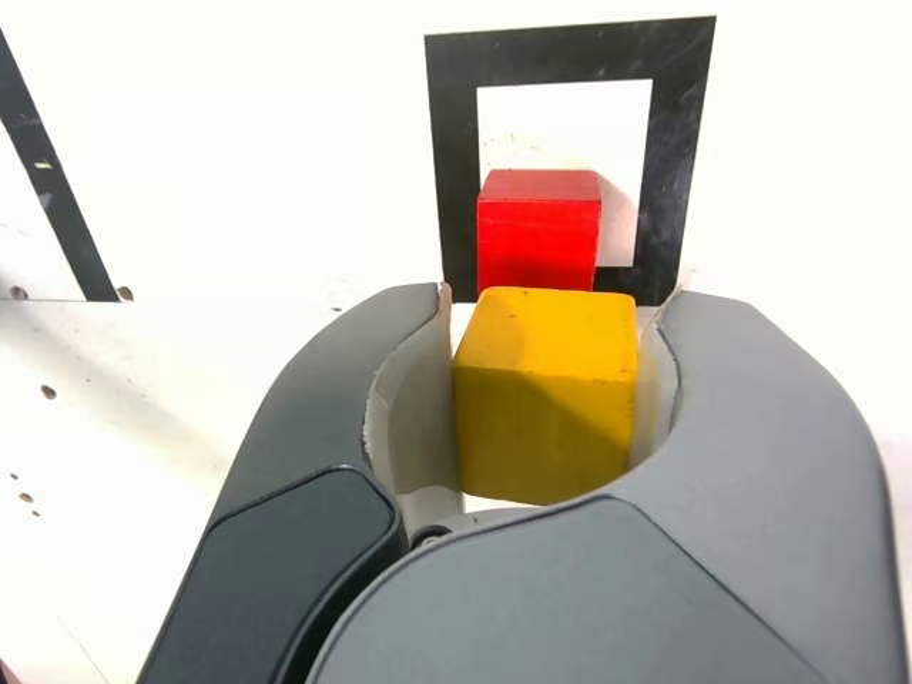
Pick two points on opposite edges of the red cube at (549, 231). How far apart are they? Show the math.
Real span ≈ 3.9 cm
Edges: (478, 231), (597, 231)
Span in pixels = 597 − 478 = 119 px
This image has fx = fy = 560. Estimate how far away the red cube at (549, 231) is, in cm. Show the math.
Depth = focal length × real span / span in pixels = 560 × 3.9 / 119 = 18.4 cm
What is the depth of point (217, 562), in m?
0.066
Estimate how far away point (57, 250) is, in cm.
27.1
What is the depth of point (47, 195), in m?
0.256
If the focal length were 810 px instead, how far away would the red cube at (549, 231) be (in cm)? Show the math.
Depth = focal length × real span / span in pixels = 810 × 3.9 / 119 = 26.5 cm
